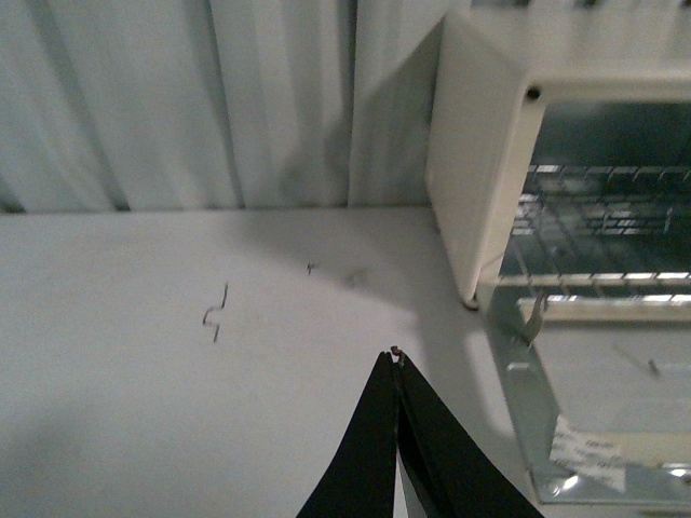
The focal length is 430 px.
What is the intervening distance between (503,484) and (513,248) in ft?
0.917

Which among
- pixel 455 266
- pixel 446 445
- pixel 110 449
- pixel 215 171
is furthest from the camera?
pixel 215 171

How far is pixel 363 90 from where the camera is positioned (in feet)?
1.331

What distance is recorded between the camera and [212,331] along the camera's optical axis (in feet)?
1.187

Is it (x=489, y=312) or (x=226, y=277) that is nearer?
(x=489, y=312)

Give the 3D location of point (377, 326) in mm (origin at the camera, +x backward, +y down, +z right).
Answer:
(-363, 51, 27)

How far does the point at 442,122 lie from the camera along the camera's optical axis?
0.396 m

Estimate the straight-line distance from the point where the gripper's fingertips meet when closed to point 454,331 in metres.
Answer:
0.265

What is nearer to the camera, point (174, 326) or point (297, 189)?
point (174, 326)

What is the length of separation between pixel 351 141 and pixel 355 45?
9.4 centimetres

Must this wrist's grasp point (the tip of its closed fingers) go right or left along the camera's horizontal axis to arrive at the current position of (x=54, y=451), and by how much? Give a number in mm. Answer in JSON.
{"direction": "left", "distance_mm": 202}

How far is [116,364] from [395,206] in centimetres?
33.0

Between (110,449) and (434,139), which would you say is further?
(434,139)

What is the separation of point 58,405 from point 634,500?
36.6 centimetres

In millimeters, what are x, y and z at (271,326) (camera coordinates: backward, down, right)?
(-365, 52, -62)

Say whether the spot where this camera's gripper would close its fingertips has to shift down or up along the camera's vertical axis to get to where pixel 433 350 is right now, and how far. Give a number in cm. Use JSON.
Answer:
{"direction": "down", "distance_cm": 4.5}

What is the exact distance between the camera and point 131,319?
374mm

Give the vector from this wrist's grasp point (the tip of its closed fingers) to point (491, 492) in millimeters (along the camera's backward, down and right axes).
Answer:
(41, 11, 12)

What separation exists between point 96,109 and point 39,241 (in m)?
0.161

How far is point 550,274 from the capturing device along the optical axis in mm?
320

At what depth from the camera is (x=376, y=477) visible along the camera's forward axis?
63 millimetres

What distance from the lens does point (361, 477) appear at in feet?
0.208

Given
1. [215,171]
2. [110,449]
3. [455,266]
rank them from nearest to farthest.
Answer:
[110,449]
[455,266]
[215,171]

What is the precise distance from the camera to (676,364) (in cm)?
32.0

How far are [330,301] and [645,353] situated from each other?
9.96 inches

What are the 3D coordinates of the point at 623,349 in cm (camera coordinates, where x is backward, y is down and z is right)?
(-33.2, 6.5, 21.6)

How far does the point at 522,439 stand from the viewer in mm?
232
